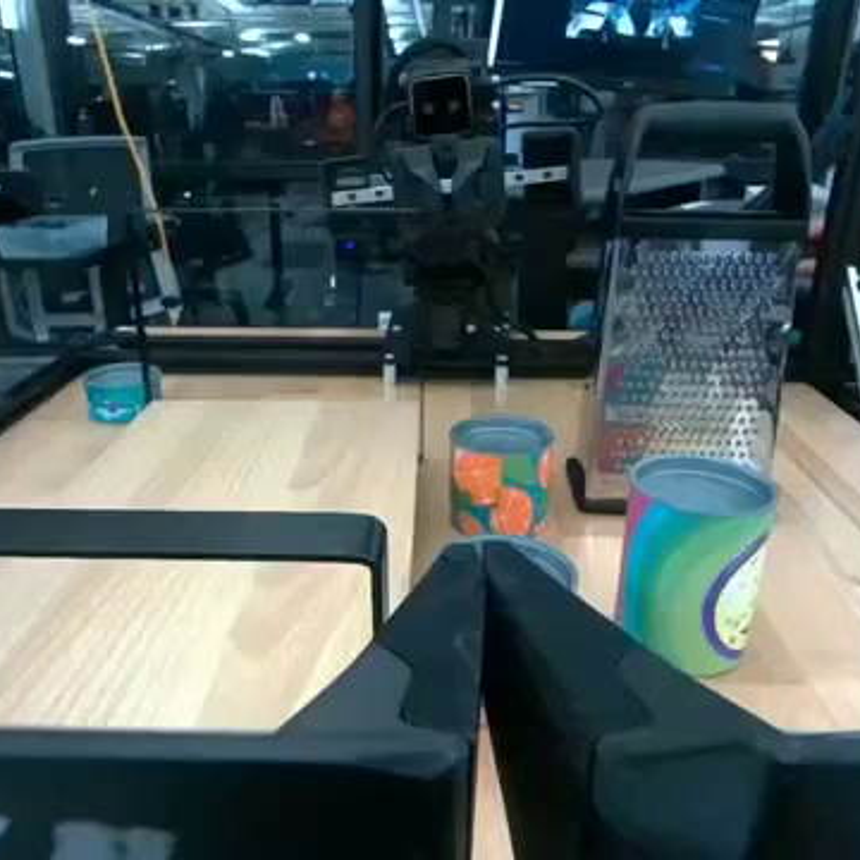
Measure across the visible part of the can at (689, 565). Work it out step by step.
Physical size ≈ 5.8 cm
Edge pixels: (623, 559), (761, 572)
Apparent size = √((761 − 623)² + (572 − 559)²) = 139 px
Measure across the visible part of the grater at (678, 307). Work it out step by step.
Physical size ≈ 11.3 cm
Edge pixels: (597, 296), (789, 323)
Apparent size = √((789 − 597)² + (323 − 296)²) = 194 px
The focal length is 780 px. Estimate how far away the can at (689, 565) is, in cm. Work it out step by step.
Distance = focal length × physical size / apparent size = 780 × 5.8 / 139 = 32.5 cm
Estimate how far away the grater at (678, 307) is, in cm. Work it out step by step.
Distance = focal length × physical size / apparent size = 780 × 11.3 / 194 = 45.4 cm
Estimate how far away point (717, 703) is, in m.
0.063
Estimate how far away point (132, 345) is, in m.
0.795
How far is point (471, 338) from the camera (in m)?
0.770
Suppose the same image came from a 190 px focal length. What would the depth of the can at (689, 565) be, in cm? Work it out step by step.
Distance = focal length × physical size / apparent size = 190 × 5.8 / 139 = 7.9 cm
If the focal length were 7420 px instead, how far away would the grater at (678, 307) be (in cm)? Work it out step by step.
Distance = focal length × physical size / apparent size = 7420 × 11.3 / 194 = 432.2 cm
